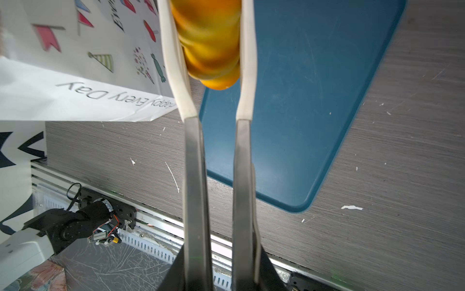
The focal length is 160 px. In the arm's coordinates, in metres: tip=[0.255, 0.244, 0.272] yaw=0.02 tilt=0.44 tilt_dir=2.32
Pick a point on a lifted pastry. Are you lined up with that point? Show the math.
Lifted pastry: pixel (209, 38)
Spot straight below the gripper: (257, 154)
Error right in the image: about -0.007 m
Error up in the image: about 0.105 m
Image right, in the arm's axes = (cos(yaw), sin(yaw)) = (cos(0.02), sin(0.02)) = (1.000, 0.020)
Image up, in the arm's axes = (-sin(yaw), cos(yaw)) = (-0.020, 1.000)
Move = error right * image right + error up * image up = -0.007 * (1.000, 0.020) + 0.105 * (-0.020, 1.000) = (-0.009, 0.105) m
New position = tip + move = (0.255, 0.244) + (-0.009, 0.105) = (0.246, 0.349) m
Length of the move = sqrt((-0.009)^2 + 0.105^2) = 0.105 m
Lined up (within 0.02 m)? 0.105 >= 0.02, so no
